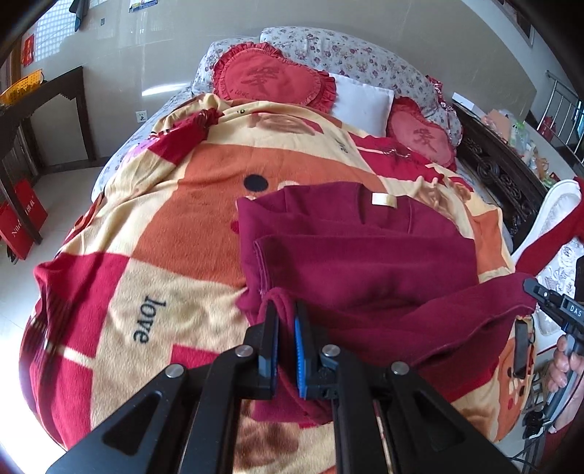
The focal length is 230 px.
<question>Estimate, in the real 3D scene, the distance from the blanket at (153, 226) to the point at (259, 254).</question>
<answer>14.4 cm.</answer>
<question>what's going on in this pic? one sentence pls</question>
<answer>Robot grippers are handling a maroon long-sleeved garment laid out on a bed with a patterned cover and red and white pillows.</answer>
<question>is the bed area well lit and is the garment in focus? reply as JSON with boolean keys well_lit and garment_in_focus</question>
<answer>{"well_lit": true, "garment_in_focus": true}</answer>
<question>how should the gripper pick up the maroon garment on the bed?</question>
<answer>Pinch a single fold of the fabric gently and lift slowly so it doesn't snag or drag the bedding along.</answer>
